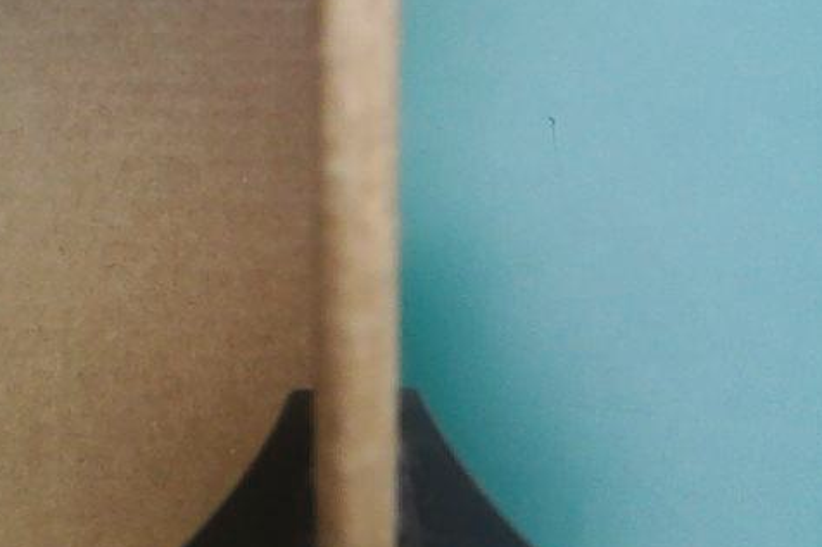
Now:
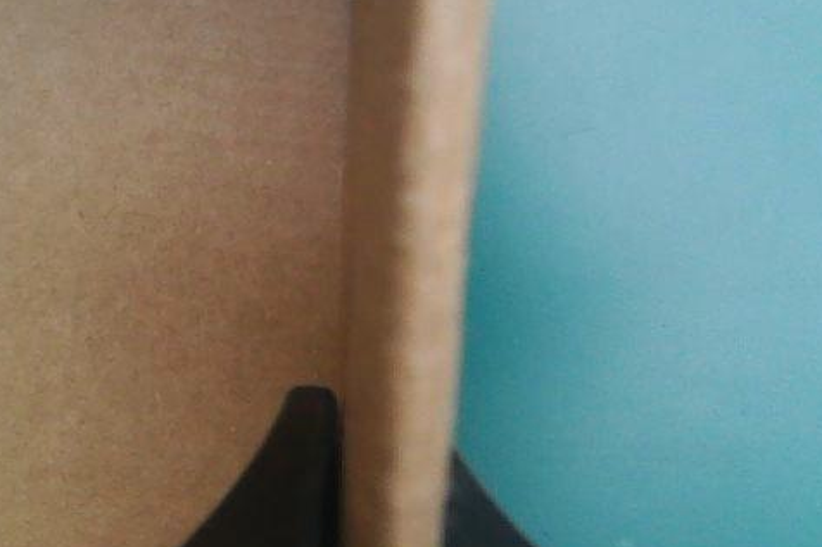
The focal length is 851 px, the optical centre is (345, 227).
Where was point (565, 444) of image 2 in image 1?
hidden
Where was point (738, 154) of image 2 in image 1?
[599, 313]
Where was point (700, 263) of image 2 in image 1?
[570, 385]
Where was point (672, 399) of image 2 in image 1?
[545, 482]
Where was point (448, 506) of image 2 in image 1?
on the gripper
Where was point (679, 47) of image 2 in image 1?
[565, 239]
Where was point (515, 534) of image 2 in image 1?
on the gripper
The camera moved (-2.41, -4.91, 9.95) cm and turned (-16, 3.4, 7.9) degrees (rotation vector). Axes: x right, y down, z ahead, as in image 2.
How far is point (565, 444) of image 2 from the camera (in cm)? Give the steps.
In image 1: hidden, so can't triangulate
Depth by eye ≈ 21.7 cm
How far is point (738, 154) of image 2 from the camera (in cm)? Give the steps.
In image 1: (599, 313)
Lens distortion: small
With the camera's turn undone = (599, 313) rotated by (16, -3.4, -7.9) degrees = (541, 42)
Shift in x = 541 − 738 = -197 px
Pixels from centre = 541 − 345 = 196 px
Depth = (focal length × move right − pixels from centre × move ahead) ÷ shift = (851 × (-2.41) − 196 × 9.95) ÷ (-197) = (-2050.91 − 1950.2) ÷ (-197) = -4001.11 ÷ (-197) = 20.3 cm
